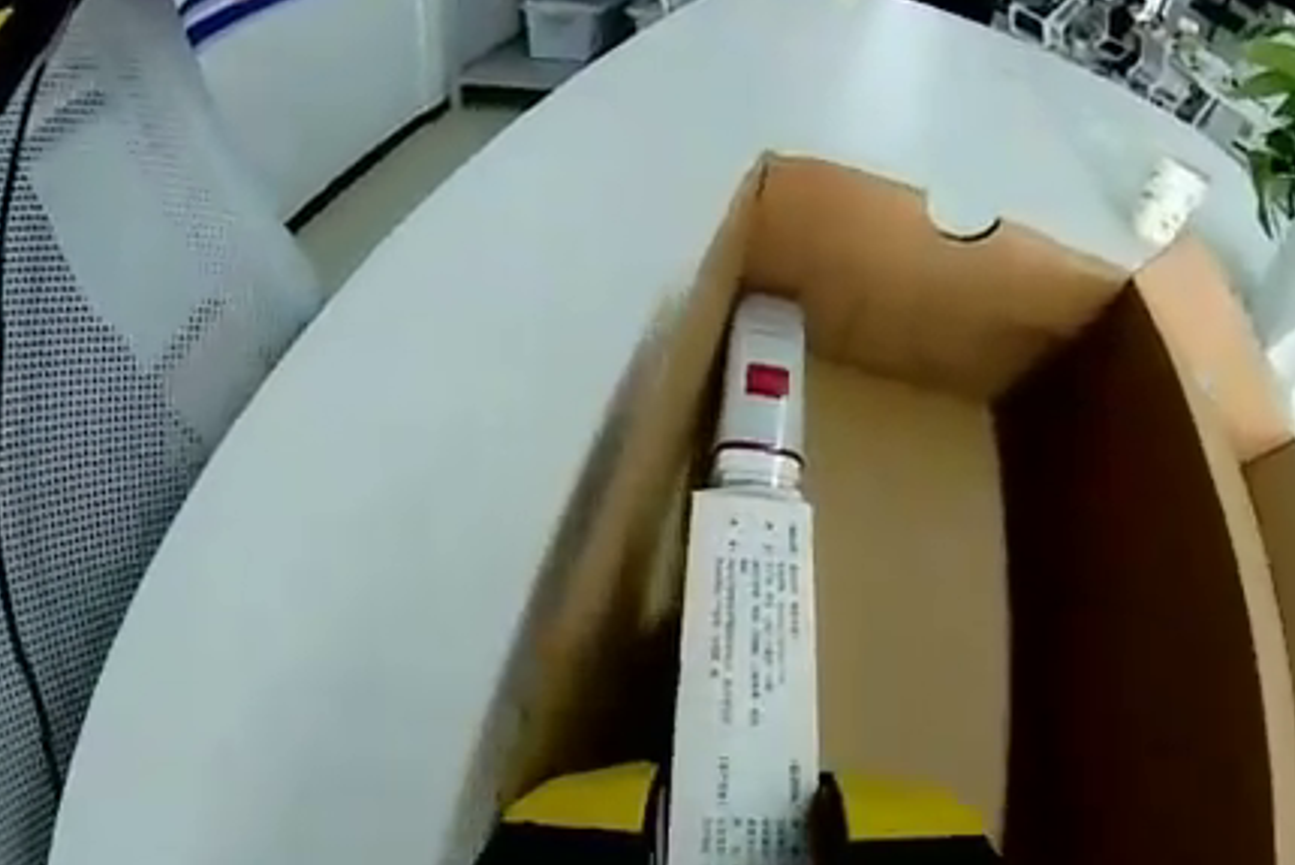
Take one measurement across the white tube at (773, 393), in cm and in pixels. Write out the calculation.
True size ≈ 2.6 cm
Endpoints: (724, 390), (802, 396)
Size in pixels = √((802 − 724)² + (396 − 390)²) = 78 px
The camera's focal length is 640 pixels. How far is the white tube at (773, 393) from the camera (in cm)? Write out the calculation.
Distance from the camera = focal length × true size ÷ size in pixels = 640 × 2.6 ÷ 78 = 21.3 cm
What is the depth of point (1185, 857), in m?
0.107
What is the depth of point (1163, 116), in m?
1.062
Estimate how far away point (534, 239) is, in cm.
29.4
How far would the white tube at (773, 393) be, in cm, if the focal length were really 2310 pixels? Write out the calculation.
Distance from the camera = focal length × true size ÷ size in pixels = 2310 × 2.6 ÷ 78 = 77.0 cm
